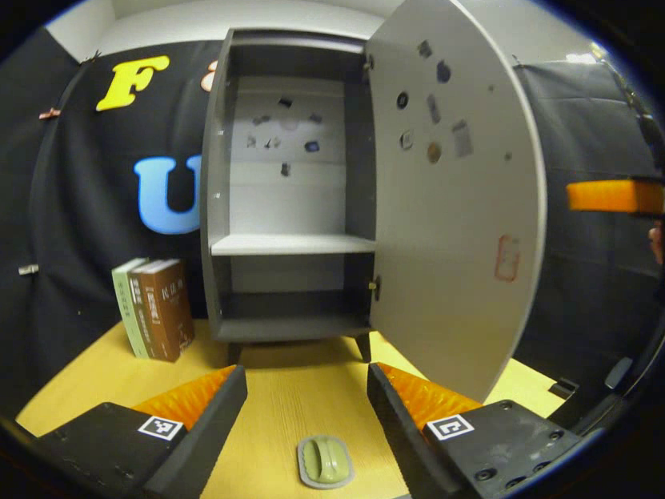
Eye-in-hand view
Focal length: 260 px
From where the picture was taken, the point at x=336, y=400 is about 42.9 cm away.
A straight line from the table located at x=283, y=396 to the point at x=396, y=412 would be 44.4 cm long.
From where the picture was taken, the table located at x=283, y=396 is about 43.2 cm away.
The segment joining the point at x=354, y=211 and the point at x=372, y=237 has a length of 16.6 cm.
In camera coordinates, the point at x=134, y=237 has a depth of 71.4 cm.
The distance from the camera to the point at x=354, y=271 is 68.6 cm.
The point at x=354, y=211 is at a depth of 72.2 cm.
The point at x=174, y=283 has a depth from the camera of 56.2 cm.
